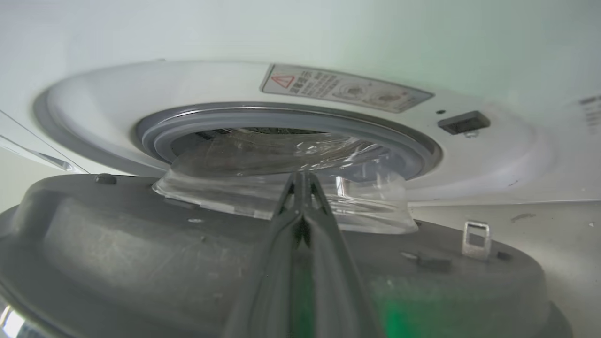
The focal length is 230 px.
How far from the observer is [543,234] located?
16.88 inches

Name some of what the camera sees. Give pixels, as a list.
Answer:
- grey rubber ring [263,114]

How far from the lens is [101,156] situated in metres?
0.26

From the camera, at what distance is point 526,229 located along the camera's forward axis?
45.1 centimetres

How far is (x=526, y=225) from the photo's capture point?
1.482 feet

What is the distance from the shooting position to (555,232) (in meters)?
0.41

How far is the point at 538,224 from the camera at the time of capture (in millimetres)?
437
